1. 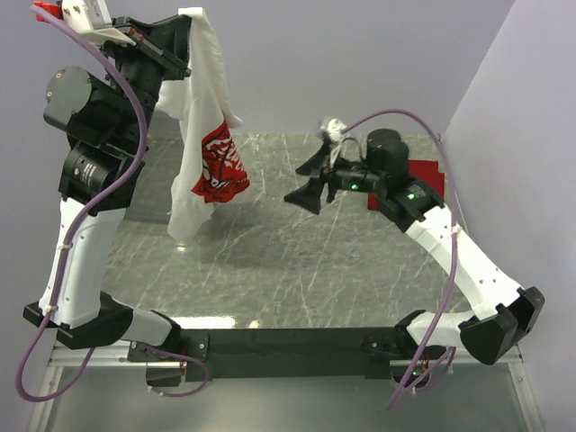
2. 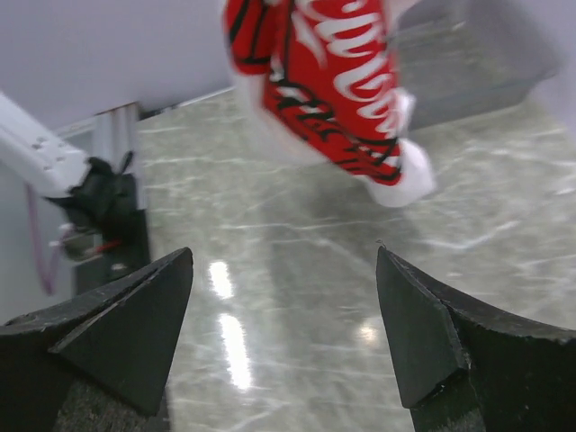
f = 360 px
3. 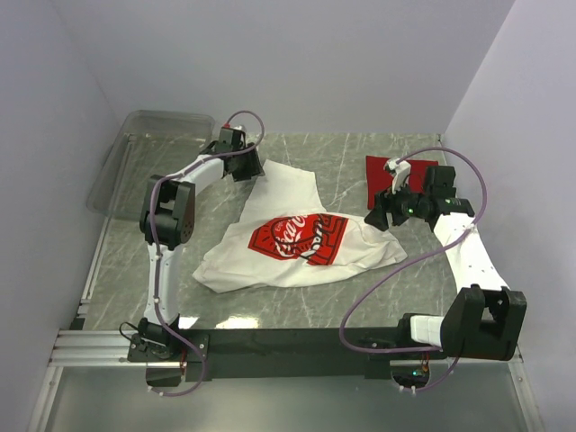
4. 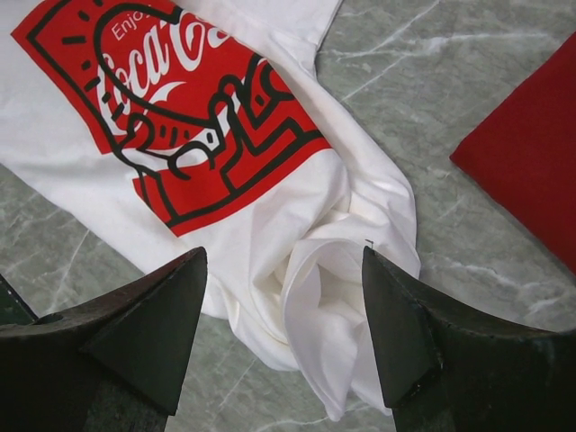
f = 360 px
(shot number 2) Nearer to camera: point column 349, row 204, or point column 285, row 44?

point column 285, row 44

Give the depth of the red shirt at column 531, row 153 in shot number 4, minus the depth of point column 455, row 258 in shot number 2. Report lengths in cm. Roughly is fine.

-26

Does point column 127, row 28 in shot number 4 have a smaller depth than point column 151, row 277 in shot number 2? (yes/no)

no

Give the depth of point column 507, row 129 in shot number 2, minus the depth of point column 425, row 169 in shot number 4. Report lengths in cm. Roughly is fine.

31

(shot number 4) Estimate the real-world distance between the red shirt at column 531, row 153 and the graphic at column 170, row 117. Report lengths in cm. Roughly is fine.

28

